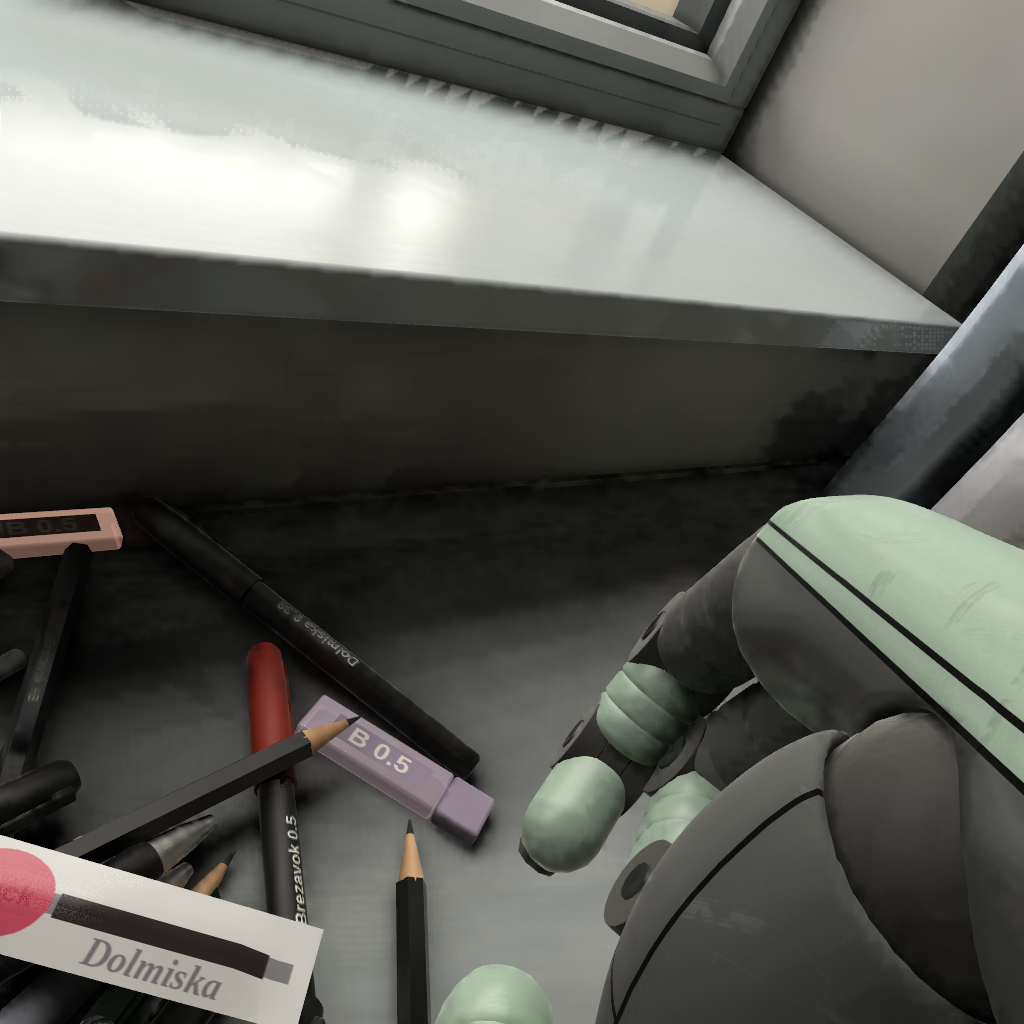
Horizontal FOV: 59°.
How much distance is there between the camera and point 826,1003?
0.266 feet

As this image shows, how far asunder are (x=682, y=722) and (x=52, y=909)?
0.133 meters

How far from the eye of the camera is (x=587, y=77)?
48.0 cm

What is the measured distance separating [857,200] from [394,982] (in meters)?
0.459

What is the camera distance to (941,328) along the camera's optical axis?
0.446 metres

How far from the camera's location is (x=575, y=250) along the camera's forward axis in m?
0.324

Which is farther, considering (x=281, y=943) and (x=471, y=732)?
(x=471, y=732)

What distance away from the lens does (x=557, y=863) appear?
0.186 m

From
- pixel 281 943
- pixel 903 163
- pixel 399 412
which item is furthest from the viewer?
pixel 903 163

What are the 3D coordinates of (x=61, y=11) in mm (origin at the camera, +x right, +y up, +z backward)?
(-156, 173, -314)

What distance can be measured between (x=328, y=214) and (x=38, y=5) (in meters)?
0.144

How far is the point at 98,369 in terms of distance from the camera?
262 mm

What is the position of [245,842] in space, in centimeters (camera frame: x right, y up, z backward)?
(-6.8, -8.5, -23.2)

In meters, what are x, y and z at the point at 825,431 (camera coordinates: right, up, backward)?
(0.183, 0.047, -0.529)

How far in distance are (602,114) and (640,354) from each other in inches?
7.46

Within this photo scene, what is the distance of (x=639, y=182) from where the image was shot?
0.435m

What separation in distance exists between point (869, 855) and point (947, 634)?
24 millimetres

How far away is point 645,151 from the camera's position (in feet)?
1.617

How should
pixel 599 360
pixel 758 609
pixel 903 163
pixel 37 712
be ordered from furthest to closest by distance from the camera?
pixel 903 163
pixel 599 360
pixel 37 712
pixel 758 609

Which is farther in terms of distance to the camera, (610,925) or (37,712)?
(37,712)

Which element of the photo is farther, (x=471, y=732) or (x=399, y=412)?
(x=399, y=412)

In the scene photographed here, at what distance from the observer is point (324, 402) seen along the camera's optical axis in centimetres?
31.5
